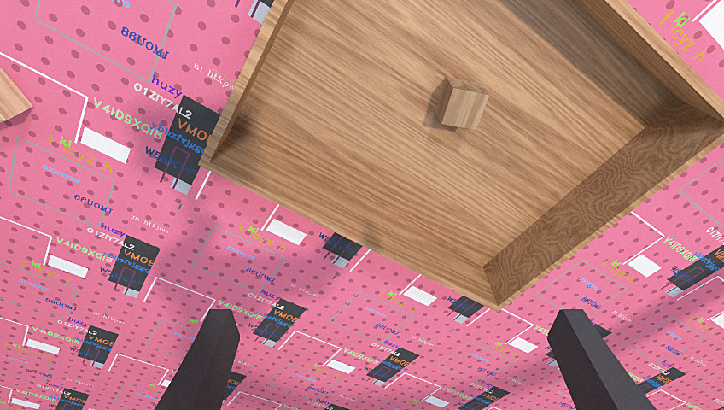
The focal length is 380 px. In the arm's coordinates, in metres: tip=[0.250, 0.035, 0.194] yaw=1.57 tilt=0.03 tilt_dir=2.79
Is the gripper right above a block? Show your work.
Block: pixel (461, 103)
Going straight down, the gripper lands at: (375, 111)
Error right in the picture ≈ 0.055 m
Error up in the picture ≈ 0.015 m
Picture right, in the arm's axes = (cos(yaw), sin(yaw)) = (cos(1.57), sin(1.57)) = (0.001, 1.000)
Picture up, in the arm's axes = (-sin(yaw), cos(yaw)) = (-1.000, 0.001)
Move = error right · picture right + error up · picture up = 0.055 · (0.001, 1.000) + 0.015 · (-1.000, 0.001) = (-0.015, 0.055) m
Target = tip + move = (0.250, 0.035) + (-0.015, 0.055) = (0.235, 0.090) m
Distance to move = √((-0.015)² + 0.055²) = 0.057 m
Lined up (within 0.02 m)? 0.057 ≥ 0.02, so no
